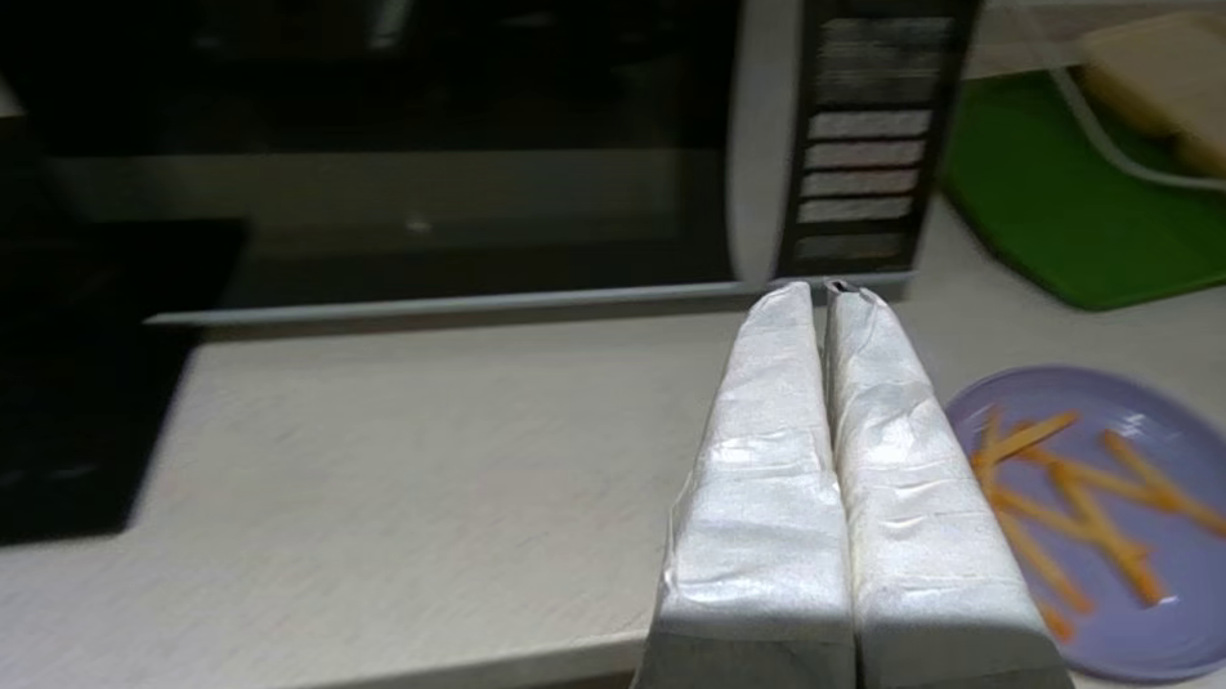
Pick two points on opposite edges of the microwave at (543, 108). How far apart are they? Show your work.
True size ≈ 46.4 cm
Edge pixels: (18, 108), (949, 108)
Size in pixels = 949 − 18 = 931 px
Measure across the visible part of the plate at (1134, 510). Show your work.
True size ≈ 18.1 cm
Edge pixels: (1064, 367), (1213, 669)
Size in pixels = √((1213 − 1064)² + (669 − 367)²) = 337 px
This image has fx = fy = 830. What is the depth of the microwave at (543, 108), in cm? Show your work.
Distance = focal length × true size / size in pixels = 830 × 46.4 / 931 = 41.4 cm
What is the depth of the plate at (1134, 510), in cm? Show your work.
Distance = focal length × true size / size in pixels = 830 × 18.1 / 337 = 44.6 cm
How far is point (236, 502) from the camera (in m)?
0.46
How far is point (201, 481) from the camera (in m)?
0.47
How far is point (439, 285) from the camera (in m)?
0.51
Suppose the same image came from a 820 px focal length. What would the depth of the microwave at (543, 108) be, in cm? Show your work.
Distance = focal length × true size / size in pixels = 820 × 46.4 / 931 = 40.9 cm
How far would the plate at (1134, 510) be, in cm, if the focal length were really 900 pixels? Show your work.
Distance = focal length × true size / size in pixels = 900 × 18.1 / 337 = 48.3 cm
